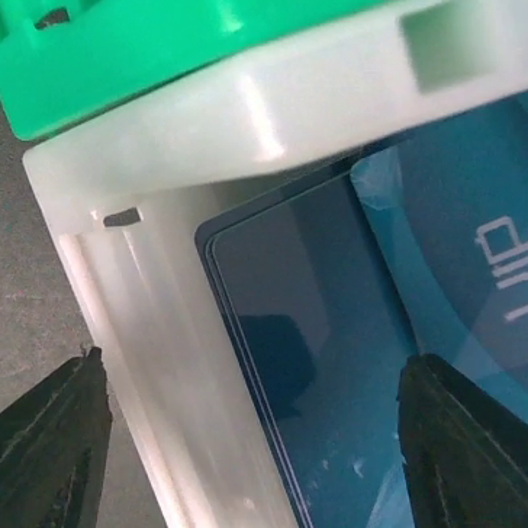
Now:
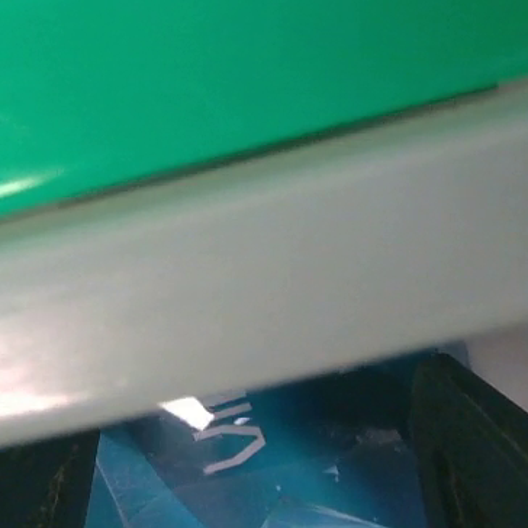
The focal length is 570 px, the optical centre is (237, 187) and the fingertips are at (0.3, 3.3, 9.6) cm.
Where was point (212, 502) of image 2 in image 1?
[513, 346]
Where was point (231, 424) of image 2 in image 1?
out of view
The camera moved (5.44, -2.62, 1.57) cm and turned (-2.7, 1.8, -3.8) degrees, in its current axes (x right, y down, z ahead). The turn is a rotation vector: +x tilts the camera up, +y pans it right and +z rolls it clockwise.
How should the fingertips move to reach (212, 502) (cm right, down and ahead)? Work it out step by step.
Match in image 1: (513, 346)
Lens distortion: small
With the camera's turn undone = (513, 346) rotated by (2.7, -1.8, 3.8) degrees = (478, 332)
Disparity in x = 478 - 212 = 266 px
Pixels from centre = 478 - 237 = 241 px
Depth = (focal length · move right - pixels from centre · move ahead) / disparity = (570 · 5.44 - 241 · 1.57) / 266 = (3100.8 - 378.37) / 266 = 2722.43 / 266 = 10.2 cm
Right of the camera = (x - centre x) · depth / focal length = (212 - 237) · 10.2 / 570 = -0.4 cm
Down from the camera = (y - centre y) · depth / focal length = (502 - 187) · 10.2 / 570 = 5.6 cm
Offset = (right, down, depth) - fingertips = (-0.4, 5.6, 10.2) - (0.3, 3.3, 9.6) = (-0.7, 2.3, 0.6) cm
Between the fingers? no
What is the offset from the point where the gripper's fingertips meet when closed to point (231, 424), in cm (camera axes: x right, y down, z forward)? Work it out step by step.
Match in image 1: out of view, so can't triangulate
Depth ≈ 9.8 cm
Right of the camera = (x - centre x) · depth / focal length = (231 - 237) · 9.8 / 570 = -0.1 cm
Down from the camera = (y - centre y) · depth / focal length = (424 - 187) · 9.8 / 570 = 4.1 cm
Offset = (right, down, depth) - fingertips = (-0.1, 4.1, 9.8) - (0.3, 3.3, 9.6) = (-0.4, 0.8, 0.2) cm
Between the fingers? yes
